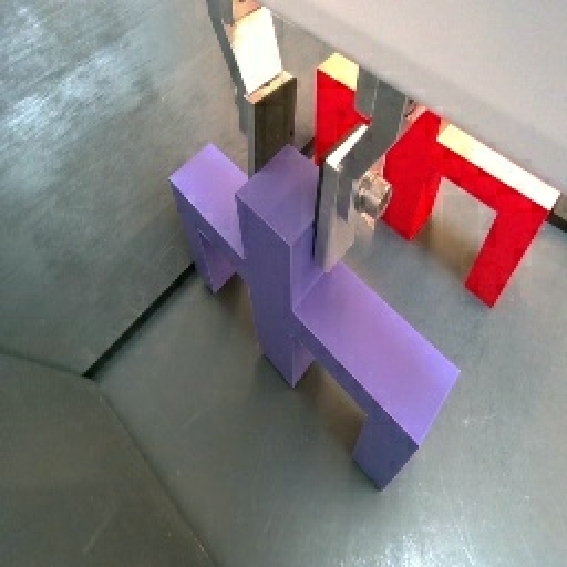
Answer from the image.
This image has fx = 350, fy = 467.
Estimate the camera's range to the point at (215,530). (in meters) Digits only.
0.177
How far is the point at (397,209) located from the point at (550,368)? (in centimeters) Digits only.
11.7
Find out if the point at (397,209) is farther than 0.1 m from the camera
Yes
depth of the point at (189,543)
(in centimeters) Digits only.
16.5
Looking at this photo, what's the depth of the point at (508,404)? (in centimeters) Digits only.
19.5
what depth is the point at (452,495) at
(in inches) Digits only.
7.0
